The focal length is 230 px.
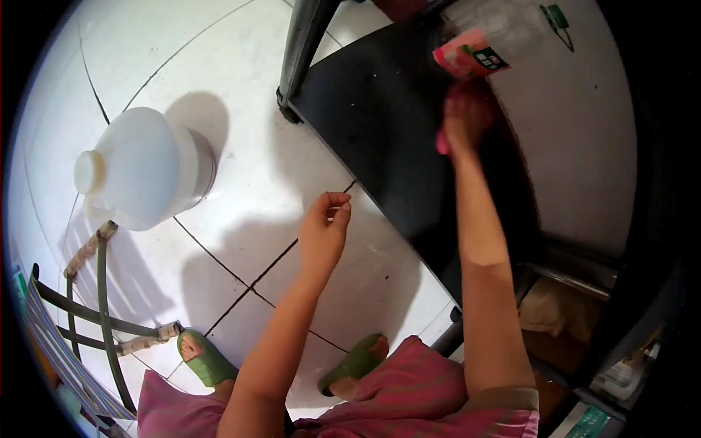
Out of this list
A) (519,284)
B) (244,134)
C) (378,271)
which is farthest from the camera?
(519,284)

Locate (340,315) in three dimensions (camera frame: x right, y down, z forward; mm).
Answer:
(-30, 260, 550)

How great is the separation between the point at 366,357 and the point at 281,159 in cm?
52.6

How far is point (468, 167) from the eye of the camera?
0.34 metres

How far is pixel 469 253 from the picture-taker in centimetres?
31.6

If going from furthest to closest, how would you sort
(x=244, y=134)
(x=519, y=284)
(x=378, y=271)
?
(x=519, y=284)
(x=378, y=271)
(x=244, y=134)

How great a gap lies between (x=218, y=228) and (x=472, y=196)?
465mm

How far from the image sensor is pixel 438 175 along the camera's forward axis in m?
0.41

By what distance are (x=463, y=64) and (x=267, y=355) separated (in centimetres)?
55.1

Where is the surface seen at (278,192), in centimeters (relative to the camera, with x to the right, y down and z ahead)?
(-14.0, -4.5, 41.5)

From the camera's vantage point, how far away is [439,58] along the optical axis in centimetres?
31.8

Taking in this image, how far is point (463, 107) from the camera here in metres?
0.36

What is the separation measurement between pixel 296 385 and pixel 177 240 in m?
1.09

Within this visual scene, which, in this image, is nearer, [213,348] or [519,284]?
[213,348]

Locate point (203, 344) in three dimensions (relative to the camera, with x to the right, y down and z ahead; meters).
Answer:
(-0.352, 0.304, 0.383)

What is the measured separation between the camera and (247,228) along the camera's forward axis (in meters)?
0.41

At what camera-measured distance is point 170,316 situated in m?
0.36

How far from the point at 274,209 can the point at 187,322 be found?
35.8 centimetres

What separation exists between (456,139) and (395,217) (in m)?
0.18

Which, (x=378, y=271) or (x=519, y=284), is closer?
(x=378, y=271)

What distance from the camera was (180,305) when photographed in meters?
0.37

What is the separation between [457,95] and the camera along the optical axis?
0.37m
